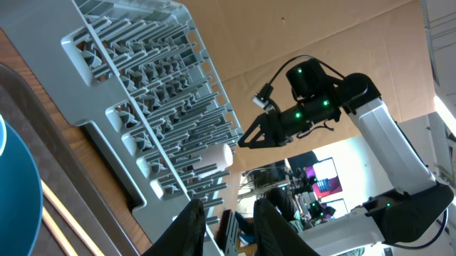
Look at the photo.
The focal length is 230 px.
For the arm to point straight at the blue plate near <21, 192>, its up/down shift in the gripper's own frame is 6.9 centimeters down.
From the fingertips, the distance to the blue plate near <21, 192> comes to 21.5 centimeters.
